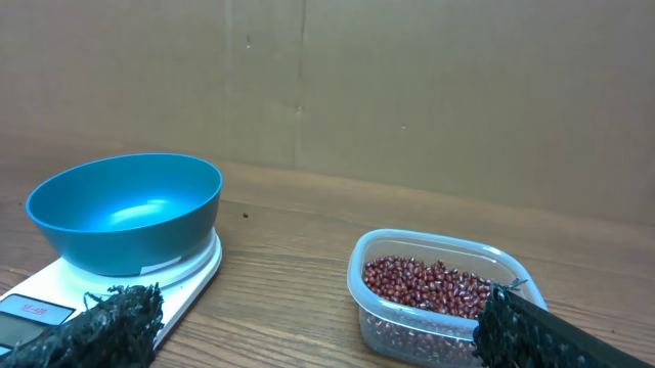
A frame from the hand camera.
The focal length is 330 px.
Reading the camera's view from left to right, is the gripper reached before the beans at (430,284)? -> yes
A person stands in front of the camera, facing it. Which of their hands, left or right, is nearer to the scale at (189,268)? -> right
